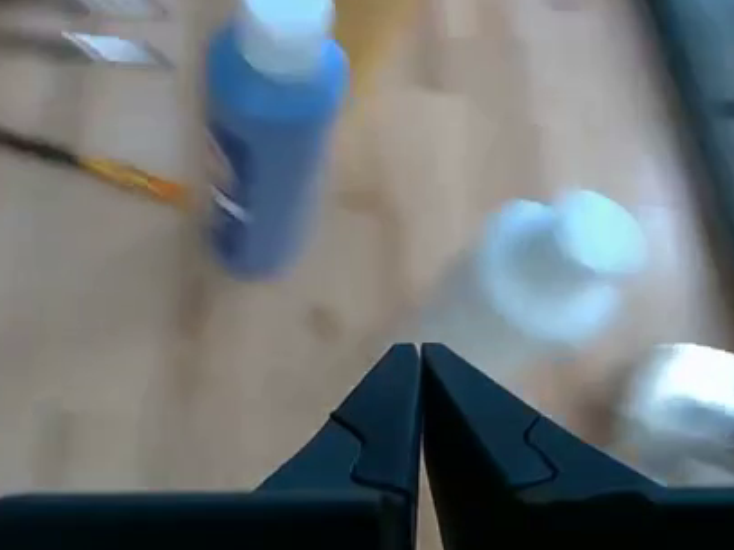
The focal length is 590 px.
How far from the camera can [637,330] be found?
356 mm

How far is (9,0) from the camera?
0.342 metres

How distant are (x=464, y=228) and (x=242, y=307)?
0.462 ft

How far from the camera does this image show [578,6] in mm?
468

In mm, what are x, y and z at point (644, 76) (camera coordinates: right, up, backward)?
(217, 155, -454)

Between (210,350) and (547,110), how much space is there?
0.283 meters

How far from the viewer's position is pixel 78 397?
0.877 ft

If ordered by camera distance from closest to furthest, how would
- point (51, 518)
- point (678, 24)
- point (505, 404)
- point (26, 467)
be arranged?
point (51, 518) < point (505, 404) < point (26, 467) < point (678, 24)

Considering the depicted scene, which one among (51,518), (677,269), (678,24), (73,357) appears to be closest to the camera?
(51,518)

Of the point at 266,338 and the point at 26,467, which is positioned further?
the point at 266,338

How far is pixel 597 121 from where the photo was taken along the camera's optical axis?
42.1cm

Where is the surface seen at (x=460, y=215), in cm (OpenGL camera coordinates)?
(5.7, 3.6, -35.9)

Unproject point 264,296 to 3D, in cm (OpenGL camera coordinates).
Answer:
(-5.3, -1.1, -30.8)

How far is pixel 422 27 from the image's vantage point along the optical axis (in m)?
0.416

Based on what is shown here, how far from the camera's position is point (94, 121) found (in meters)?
0.325

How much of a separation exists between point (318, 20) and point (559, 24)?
1.135 feet

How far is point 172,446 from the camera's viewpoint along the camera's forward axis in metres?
0.269

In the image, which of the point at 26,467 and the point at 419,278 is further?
the point at 419,278

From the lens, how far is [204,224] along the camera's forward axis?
316 millimetres

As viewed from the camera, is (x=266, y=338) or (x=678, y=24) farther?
(x=678, y=24)

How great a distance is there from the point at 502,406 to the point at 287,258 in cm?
23.8

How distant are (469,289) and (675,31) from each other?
1.295 ft

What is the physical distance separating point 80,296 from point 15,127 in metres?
0.104
